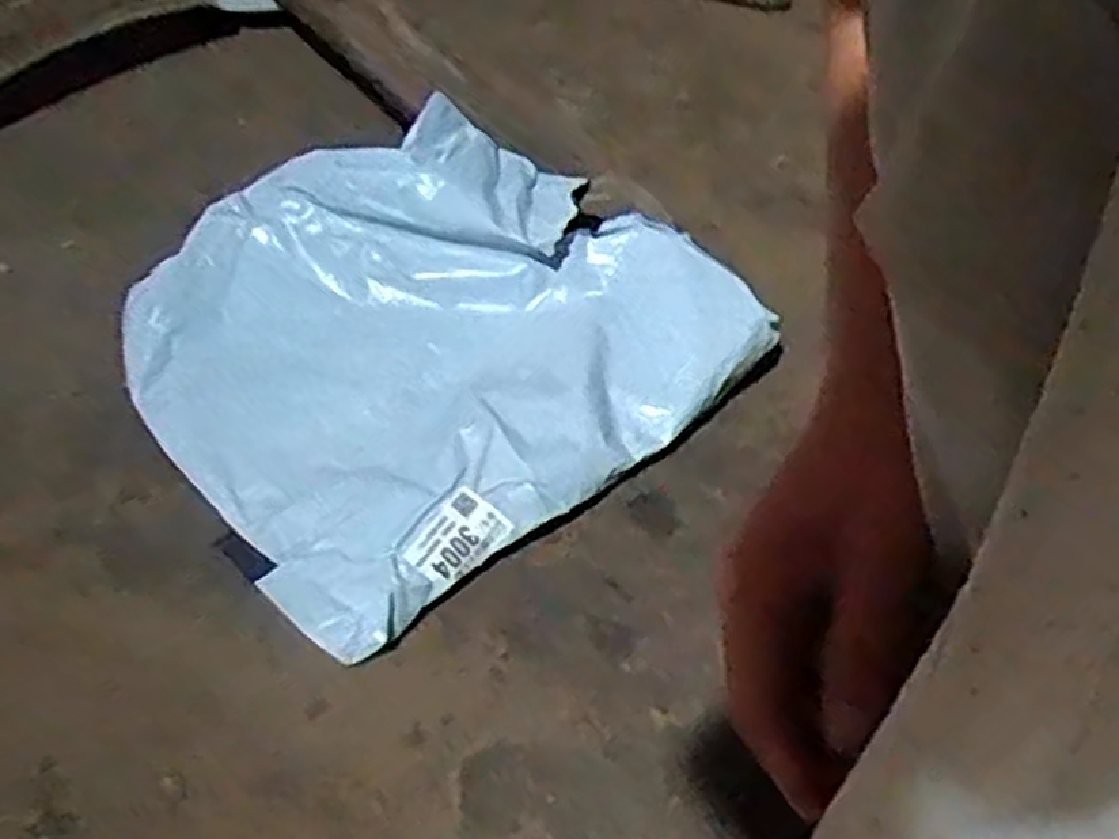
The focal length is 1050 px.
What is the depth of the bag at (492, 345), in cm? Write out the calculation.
Endpoints: (256, 588), (718, 261)
Physical size ≈ 38.2 cm
Apparent size = sqrt((718 - 256)^2 + (588 - 261)^2) = 566 px
Distance = focal length * physical size / apparent size = 1050 * 38.2 / 566 = 70.9 cm
